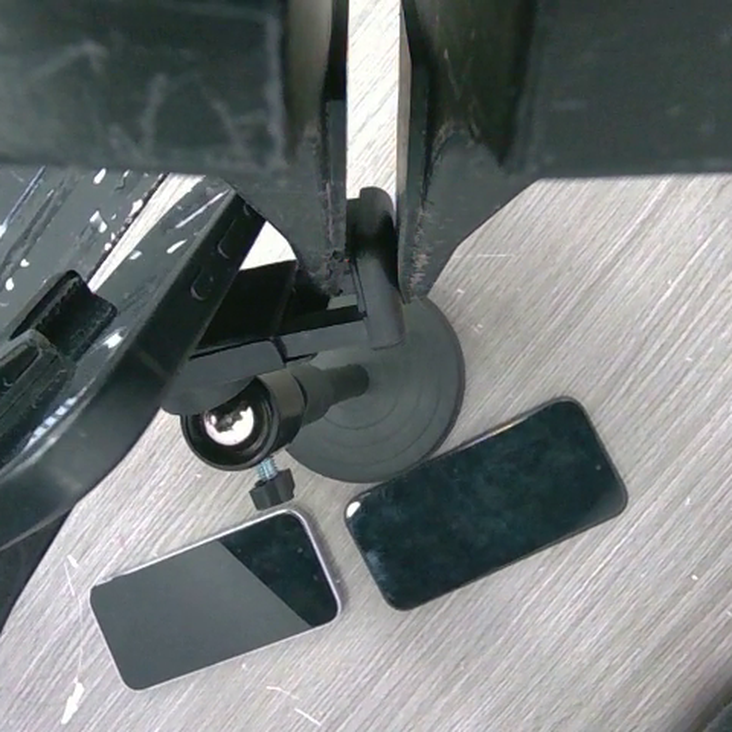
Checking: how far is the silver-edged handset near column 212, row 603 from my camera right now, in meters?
0.388

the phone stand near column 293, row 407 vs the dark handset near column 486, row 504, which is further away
dark handset

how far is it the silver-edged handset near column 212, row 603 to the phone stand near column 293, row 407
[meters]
0.252

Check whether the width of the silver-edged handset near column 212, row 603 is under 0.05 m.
no

